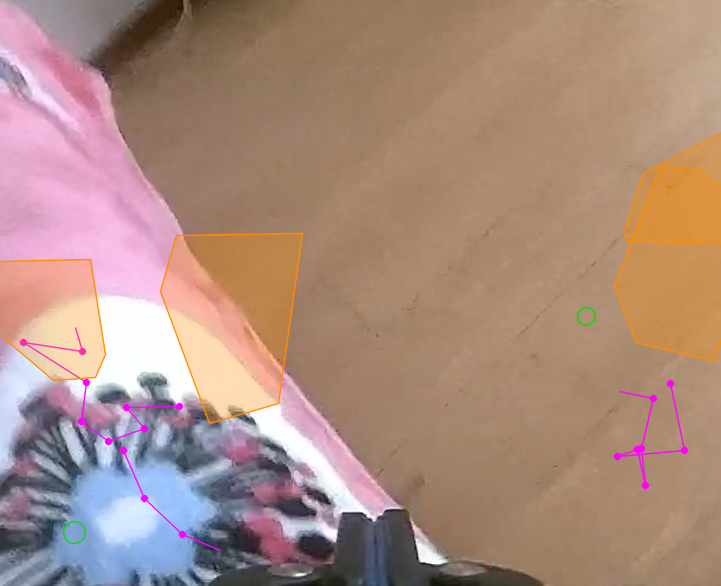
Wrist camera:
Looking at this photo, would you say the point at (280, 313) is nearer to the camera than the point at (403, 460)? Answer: no
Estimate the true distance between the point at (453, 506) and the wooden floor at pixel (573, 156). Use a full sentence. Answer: distance from the point at (453, 506) to the wooden floor at pixel (573, 156) is roughly 17.0 inches
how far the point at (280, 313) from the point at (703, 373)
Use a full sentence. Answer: The straight-line distance between the point at (280, 313) and the point at (703, 373) is 20.4 inches.
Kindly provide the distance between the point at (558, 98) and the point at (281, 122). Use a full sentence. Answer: The 3D distance between the point at (558, 98) and the point at (281, 122) comes to 18.1 inches.
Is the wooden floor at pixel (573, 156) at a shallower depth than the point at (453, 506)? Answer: no
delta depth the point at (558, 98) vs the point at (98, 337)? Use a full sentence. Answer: The extra depth of the point at (558, 98) over the point at (98, 337) is 28.3 inches.
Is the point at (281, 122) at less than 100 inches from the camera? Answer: yes
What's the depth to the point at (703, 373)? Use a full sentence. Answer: Seen from the camera, the point at (703, 373) lies at a depth of 27.4 inches.
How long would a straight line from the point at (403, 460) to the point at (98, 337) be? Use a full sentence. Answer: Going straight from the point at (403, 460) to the point at (98, 337) covers 22.2 inches.
